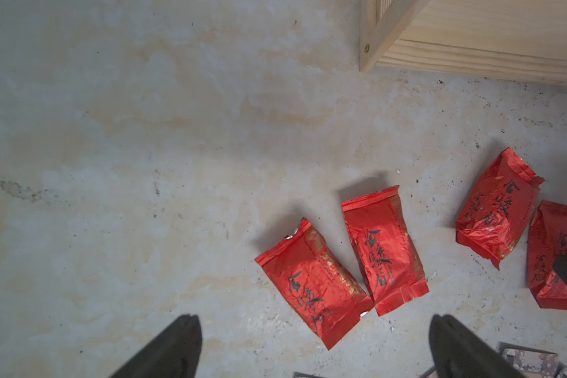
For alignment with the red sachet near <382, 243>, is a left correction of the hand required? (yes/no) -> No
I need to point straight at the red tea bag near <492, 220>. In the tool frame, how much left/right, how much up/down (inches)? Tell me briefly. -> Shift 6.5 in right and 1.6 in down.
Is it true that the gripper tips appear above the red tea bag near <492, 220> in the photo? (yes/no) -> No.
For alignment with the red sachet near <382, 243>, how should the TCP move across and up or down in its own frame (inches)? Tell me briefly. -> The gripper should go 2.5 in right and 2.1 in down.
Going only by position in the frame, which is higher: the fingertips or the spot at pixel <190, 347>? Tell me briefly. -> The fingertips are higher in the frame.
